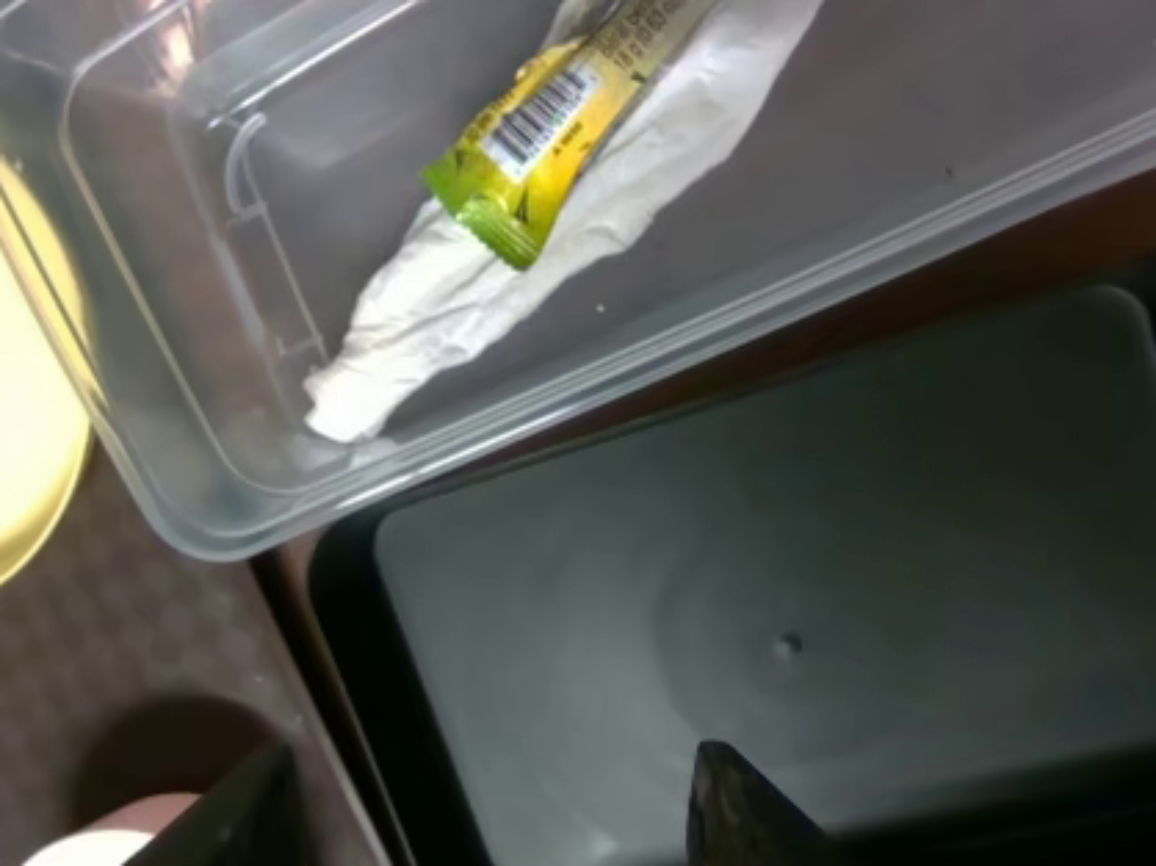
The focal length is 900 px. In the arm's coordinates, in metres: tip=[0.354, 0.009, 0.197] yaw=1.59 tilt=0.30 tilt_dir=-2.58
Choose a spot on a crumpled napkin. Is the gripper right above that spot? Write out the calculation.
Crumpled napkin: pixel (435, 305)
Where the gripper would land: (586, 494)
Gap right in the picture ≈ -0.045 m
Gap up in the picture ≈ 0.060 m
Picture right, in the arm's axes = (cos(yaw), sin(yaw)) = (cos(1.59), sin(1.59)) = (-0.019, 1.000)
Picture up, in the arm's axes = (-sin(yaw), cos(yaw)) = (-1.000, -0.019)
Move = gap right × picture right + gap up × picture up = -0.045 × (-0.019, 1.000) + 0.060 × (-1.000, -0.019) = (-0.059, -0.046) m
New position = tip + move = (0.354, 0.009) + (-0.059, -0.046) = (0.295, -0.037) m
Length of the move = √((-0.059)² + (-0.046)²) = 0.075 m
Lined up (within 0.02 m)? 0.075 ≥ 0.02, so no
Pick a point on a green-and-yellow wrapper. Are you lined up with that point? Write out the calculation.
Green-and-yellow wrapper: pixel (560, 112)
Where the gripper would land: (586, 494)
Gap right in the picture ≈ -0.007 m
Gap up in the picture ≈ 0.108 m
Picture right, in the arm's axes = (cos(yaw), sin(yaw)) = (cos(1.59), sin(1.59)) = (-0.019, 1.000)
Picture up, in the arm's axes = (-sin(yaw), cos(yaw)) = (-1.000, -0.019)
Move = gap right × picture right + gap up × picture up = -0.007 × (-0.019, 1.000) + 0.108 × (-1.000, -0.019) = (-0.108, -0.009) m
New position = tip + move = (0.354, 0.009) + (-0.108, -0.009) = (0.246, 0.000) m
Length of the move = √((-0.108)² + (-0.009)²) = 0.108 m
Lined up (within 0.02 m)? 0.108 ≥ 0.02, so no
